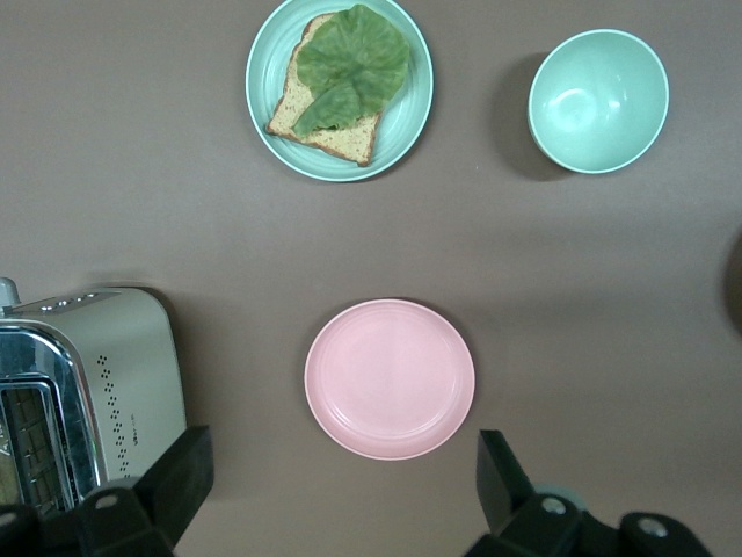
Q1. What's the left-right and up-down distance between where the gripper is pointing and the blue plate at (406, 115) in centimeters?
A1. right by 4.4, up by 21.6

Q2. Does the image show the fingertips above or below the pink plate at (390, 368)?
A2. below

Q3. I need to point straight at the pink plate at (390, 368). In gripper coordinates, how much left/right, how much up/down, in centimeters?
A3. right by 2.8, down by 7.3

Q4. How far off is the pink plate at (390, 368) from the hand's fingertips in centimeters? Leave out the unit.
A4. 38.2

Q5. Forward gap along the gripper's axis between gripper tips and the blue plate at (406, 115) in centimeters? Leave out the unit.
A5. 34.4

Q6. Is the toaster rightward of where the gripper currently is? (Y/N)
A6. N

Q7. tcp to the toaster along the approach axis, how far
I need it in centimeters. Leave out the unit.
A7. 21.9

